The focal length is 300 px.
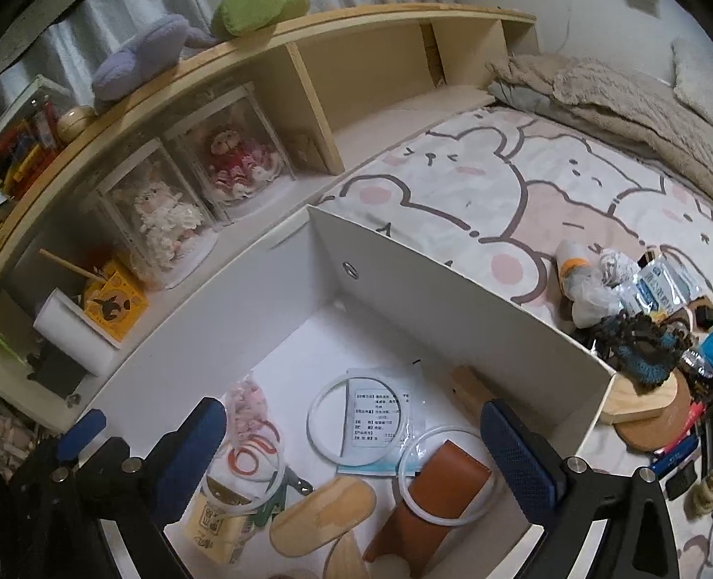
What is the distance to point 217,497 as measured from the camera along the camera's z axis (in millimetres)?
182

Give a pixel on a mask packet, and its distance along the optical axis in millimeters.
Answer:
(376, 413), 226 millimeters

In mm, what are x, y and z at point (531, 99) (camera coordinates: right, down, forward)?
(446, -502, 563)

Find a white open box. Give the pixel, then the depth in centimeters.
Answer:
(449, 297), 18.6 centimeters

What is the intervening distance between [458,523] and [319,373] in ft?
0.596

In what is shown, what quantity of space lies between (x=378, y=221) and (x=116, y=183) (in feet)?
1.264

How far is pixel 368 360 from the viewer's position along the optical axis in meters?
0.270

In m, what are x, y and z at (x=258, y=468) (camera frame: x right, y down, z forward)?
(-0.085, 0.152, 0.215)

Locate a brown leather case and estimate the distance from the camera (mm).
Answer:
(430, 505), 165 mm

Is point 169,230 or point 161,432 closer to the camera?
point 161,432

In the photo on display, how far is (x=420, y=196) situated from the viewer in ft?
1.415

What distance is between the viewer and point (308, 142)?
46.4cm

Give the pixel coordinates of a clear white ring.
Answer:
(449,476)

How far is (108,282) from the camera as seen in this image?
34.8 centimetres

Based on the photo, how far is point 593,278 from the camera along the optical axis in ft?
0.725

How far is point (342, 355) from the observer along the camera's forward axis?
0.924 ft

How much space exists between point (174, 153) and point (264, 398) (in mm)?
405

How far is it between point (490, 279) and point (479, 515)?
0.794 feet

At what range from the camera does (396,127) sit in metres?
0.591

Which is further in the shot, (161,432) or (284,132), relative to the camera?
(284,132)

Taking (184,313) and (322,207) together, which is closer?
(184,313)
